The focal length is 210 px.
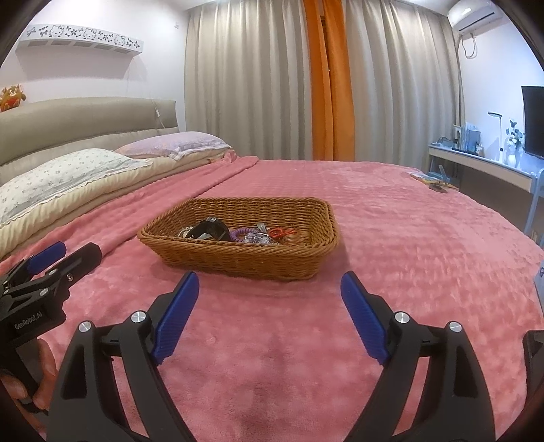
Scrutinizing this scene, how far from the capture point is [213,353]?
0.521 ft

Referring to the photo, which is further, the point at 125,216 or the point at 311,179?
the point at 311,179

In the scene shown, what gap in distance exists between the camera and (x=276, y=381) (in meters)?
0.132

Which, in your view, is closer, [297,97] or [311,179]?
[311,179]

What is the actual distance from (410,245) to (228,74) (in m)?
2.237

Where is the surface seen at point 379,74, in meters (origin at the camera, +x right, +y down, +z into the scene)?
(1.075, -1.451, 1.497)

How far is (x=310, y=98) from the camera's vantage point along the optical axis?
1.718 meters

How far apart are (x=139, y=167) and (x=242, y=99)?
1588 millimetres

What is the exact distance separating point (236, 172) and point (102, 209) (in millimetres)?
649

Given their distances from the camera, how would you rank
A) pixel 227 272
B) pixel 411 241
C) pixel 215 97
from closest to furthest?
pixel 227 272
pixel 411 241
pixel 215 97

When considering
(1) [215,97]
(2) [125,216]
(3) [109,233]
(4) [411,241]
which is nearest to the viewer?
(4) [411,241]

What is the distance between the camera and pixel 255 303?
0.737 ft

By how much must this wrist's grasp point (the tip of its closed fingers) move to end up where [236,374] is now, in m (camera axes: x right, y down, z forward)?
(-0.030, 0.092, 0.010)

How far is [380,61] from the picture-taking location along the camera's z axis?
1419mm

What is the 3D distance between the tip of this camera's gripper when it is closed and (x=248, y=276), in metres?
0.150

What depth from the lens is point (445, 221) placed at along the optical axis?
0.384 meters

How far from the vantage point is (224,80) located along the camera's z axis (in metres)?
1.788

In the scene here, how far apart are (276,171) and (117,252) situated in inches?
32.07

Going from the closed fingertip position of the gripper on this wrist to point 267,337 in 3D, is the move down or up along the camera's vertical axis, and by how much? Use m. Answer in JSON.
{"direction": "down", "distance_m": 0.075}

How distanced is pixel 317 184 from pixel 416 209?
36.4 centimetres

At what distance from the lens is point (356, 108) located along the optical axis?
171.1cm

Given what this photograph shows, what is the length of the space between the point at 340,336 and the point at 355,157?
2.023m

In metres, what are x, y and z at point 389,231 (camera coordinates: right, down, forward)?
(0.229, 0.019, 0.362)

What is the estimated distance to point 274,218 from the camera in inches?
15.35

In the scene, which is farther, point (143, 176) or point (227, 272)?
point (143, 176)

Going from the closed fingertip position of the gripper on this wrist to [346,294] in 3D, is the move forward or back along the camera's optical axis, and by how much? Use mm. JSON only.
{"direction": "back", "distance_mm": 25}

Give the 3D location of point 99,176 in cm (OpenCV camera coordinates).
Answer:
(-54.1, -14.1, 48.5)
